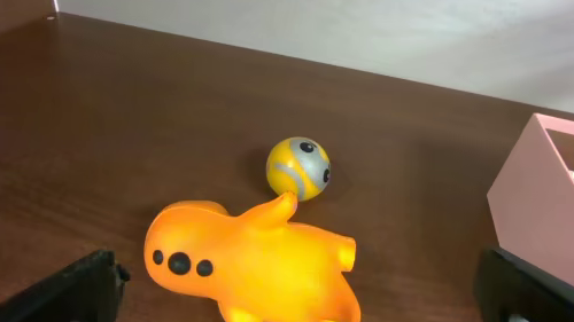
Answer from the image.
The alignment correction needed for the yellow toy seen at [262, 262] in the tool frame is 2.3 centimetres left and 9.4 centimetres down.
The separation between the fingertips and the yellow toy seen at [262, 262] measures 13.5 centimetres.
